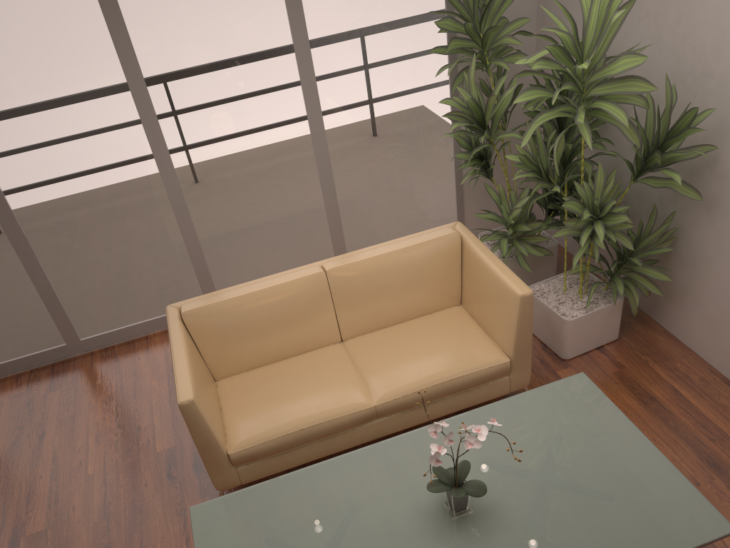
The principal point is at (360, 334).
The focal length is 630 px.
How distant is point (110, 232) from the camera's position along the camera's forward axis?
13.7ft

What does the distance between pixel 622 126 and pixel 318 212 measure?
2.24 meters

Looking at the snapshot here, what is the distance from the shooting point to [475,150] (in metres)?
3.71

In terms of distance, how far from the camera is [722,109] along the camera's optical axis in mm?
3012

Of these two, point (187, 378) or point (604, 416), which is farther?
point (187, 378)

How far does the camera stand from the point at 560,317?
368 centimetres

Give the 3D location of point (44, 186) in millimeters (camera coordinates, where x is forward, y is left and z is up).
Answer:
(3881, 1948, 916)

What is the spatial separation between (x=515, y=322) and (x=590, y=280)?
1032 millimetres

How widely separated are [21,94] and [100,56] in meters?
0.50

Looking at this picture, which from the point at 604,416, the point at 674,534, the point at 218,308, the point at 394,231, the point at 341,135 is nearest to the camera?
the point at 674,534

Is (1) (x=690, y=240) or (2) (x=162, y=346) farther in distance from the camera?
(2) (x=162, y=346)

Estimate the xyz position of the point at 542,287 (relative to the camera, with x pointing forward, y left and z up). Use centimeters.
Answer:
(396, -115, 30)

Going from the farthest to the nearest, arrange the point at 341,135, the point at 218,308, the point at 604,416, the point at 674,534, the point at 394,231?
the point at 394,231 → the point at 341,135 → the point at 218,308 → the point at 604,416 → the point at 674,534

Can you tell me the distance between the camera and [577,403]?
278 cm

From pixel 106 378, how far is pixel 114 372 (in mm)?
72

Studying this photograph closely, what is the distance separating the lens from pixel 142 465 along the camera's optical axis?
3.64 m

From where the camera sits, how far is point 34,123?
3.67m

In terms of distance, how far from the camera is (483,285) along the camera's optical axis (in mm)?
3430

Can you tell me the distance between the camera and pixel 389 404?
3204mm

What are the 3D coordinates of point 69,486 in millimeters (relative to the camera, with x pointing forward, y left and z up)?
(3585, 1658, -864)

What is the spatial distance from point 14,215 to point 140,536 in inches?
84.9

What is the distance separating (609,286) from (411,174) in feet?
5.37

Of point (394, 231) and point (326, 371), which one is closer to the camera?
point (326, 371)
